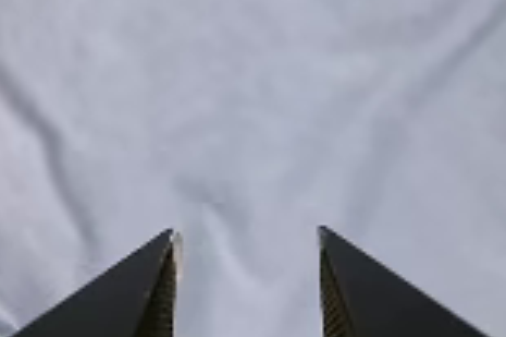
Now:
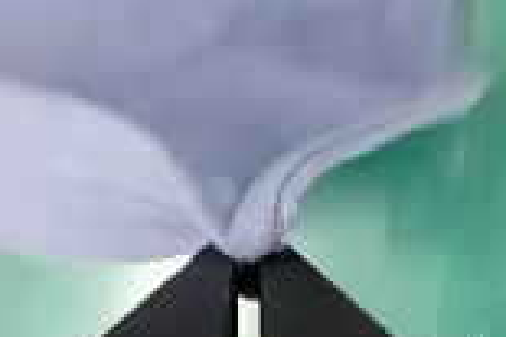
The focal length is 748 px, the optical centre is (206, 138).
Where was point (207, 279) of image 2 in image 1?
on the gripper
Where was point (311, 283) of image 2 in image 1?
on the gripper
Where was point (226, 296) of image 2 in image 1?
on the gripper
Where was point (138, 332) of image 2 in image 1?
on the gripper
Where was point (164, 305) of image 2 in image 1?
on the gripper
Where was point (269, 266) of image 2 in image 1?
on the gripper
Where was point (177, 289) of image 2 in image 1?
on the gripper
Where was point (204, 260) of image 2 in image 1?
on the gripper
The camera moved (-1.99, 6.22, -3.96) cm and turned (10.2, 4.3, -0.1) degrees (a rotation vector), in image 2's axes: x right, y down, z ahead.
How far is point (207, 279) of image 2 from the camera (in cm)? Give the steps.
Same point in image 1: it moves with the camera, so can't triangulate
Depth by eye ≈ 13.6 cm
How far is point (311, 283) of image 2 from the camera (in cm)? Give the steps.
Same point in image 1: it moves with the camera, so can't triangulate
Depth by eye ≈ 13.7 cm
